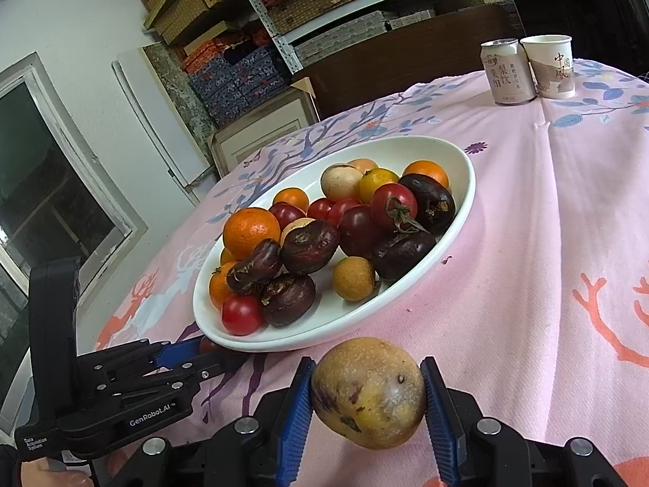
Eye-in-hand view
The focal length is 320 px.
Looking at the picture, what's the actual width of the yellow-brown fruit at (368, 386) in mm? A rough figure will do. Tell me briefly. My estimate is 40mm.
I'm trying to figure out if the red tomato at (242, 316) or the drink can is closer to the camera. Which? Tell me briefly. The red tomato is nearer the lens.
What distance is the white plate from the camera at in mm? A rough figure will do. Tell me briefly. 292mm.
